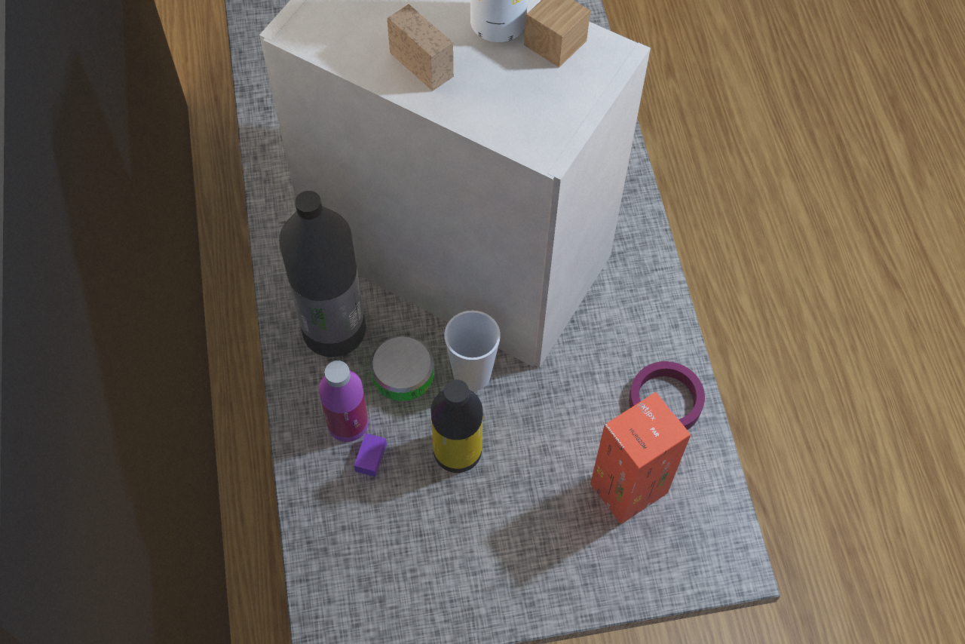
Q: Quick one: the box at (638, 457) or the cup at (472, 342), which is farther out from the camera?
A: The cup
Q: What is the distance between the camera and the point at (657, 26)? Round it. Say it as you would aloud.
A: Three hundred fifteen centimetres
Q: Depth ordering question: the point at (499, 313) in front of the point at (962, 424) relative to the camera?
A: Yep
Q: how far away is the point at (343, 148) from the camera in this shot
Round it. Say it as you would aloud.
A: One hundred forty-seven centimetres
